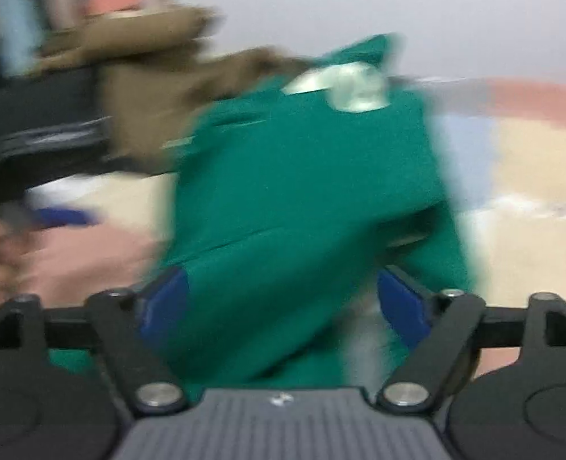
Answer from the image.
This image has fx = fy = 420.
**Question:** How far is pixel (541,198) from where the picture was taken in mm?
**Answer:** The distance between the lens and pixel (541,198) is 465 mm.

**Question:** Checking: how far is pixel (97,186) from my camera right now in mm?
**Answer:** The distance between the lens and pixel (97,186) is 646 mm.

**Question:** Tell me the distance from the camera to pixel (521,209). Report lengths in mm.
**Answer:** The distance from the camera to pixel (521,209) is 459 mm.

**Question:** What's farther from the viewpoint: pixel (560,276) or pixel (509,172)?
**Answer:** Of the pair pixel (560,276) and pixel (509,172), the one farther out is pixel (509,172).

